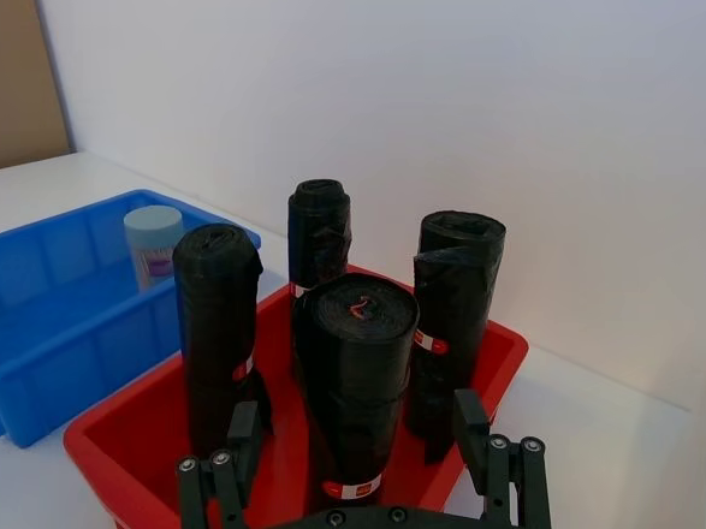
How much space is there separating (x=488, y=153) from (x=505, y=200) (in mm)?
42

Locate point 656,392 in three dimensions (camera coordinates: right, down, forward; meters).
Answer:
(0.248, 0.105, 0.389)

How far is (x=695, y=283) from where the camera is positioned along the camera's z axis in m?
0.34

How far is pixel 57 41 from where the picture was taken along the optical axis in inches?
26.94

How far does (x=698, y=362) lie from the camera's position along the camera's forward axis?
36.1 centimetres

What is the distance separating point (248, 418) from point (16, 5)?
2.546 ft

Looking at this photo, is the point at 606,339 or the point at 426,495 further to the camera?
the point at 606,339

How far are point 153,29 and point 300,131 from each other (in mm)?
243

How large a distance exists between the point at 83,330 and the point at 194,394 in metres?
0.10

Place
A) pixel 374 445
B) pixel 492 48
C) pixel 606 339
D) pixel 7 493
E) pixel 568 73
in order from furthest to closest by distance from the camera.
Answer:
pixel 606 339 → pixel 492 48 → pixel 568 73 → pixel 7 493 → pixel 374 445

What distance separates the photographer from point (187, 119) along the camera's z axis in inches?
23.22

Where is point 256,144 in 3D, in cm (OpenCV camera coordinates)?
(-11.0, -13.7, 53.8)

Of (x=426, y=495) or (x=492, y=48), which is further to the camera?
(x=492, y=48)

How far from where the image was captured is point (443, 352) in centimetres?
28.6

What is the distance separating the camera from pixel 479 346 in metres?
0.29

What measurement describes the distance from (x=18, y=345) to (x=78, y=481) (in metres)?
0.16

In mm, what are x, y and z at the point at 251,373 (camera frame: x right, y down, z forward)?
(-56, 61, 264)

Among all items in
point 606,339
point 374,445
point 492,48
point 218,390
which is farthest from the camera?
point 606,339

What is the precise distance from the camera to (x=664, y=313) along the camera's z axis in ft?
1.18

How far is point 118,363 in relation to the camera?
342 mm

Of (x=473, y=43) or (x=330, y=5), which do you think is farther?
(x=330, y=5)

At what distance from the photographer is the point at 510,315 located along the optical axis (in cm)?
43.9

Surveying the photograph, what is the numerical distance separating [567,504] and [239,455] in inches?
9.71
